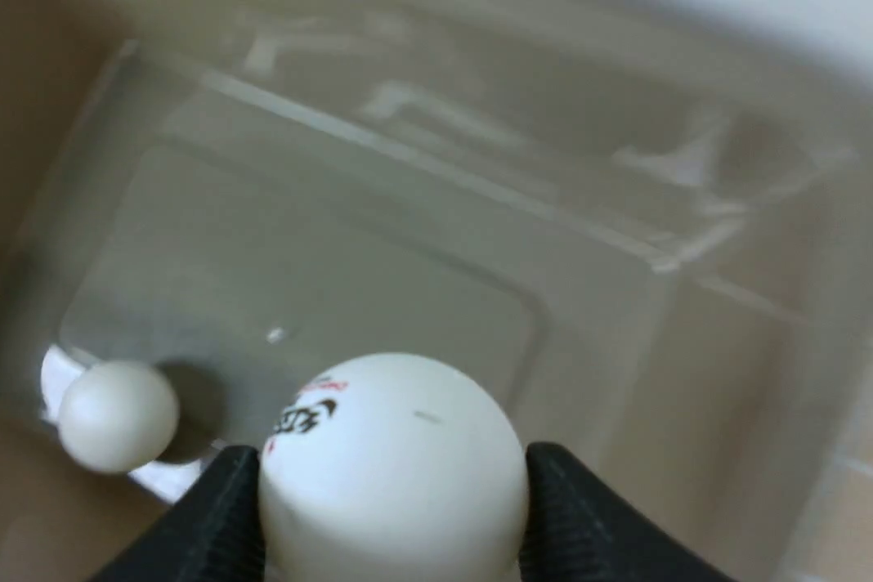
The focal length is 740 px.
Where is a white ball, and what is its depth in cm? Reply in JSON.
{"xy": [395, 476], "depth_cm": 9.3}
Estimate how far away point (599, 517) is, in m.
0.090
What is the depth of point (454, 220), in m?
0.270
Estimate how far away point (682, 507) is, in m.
0.239
